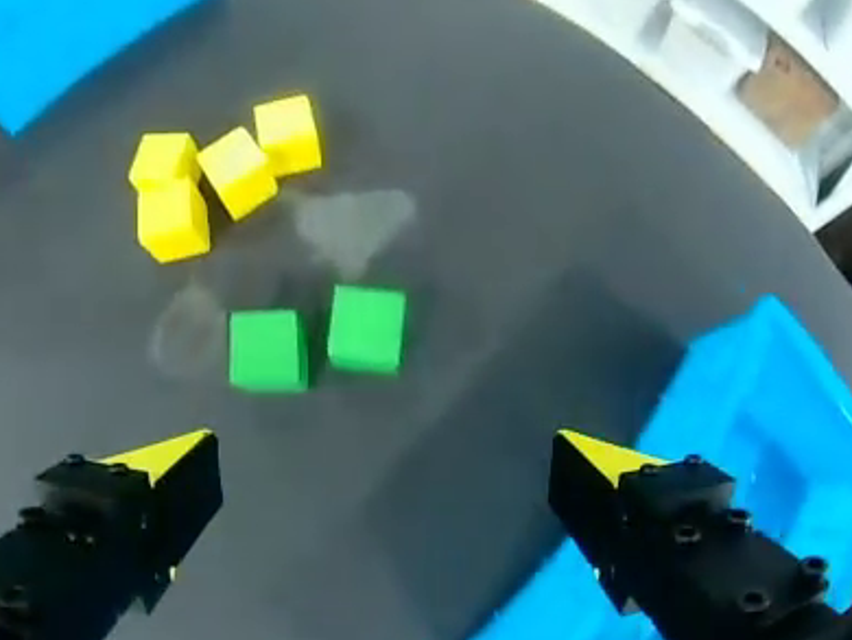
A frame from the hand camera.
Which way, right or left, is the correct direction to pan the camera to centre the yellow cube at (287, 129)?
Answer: left
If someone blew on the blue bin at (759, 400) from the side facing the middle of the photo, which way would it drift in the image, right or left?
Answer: right
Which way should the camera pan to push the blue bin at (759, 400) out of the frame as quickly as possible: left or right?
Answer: left
